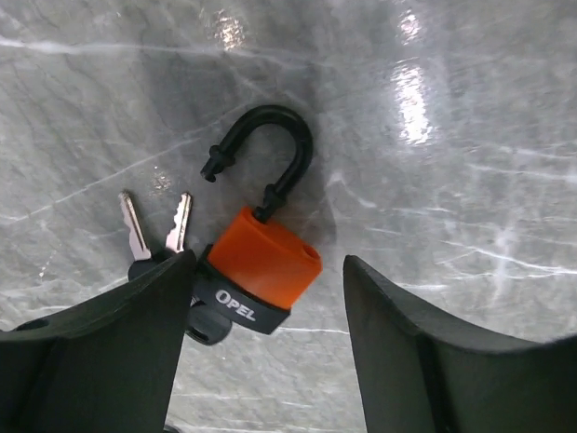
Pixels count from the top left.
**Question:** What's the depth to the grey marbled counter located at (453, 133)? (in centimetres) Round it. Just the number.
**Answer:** 14

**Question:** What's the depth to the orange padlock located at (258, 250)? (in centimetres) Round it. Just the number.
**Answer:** 14

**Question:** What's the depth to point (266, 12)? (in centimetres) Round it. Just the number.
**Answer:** 12

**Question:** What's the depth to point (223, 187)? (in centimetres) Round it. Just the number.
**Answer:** 15

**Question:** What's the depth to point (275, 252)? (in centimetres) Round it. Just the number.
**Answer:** 14

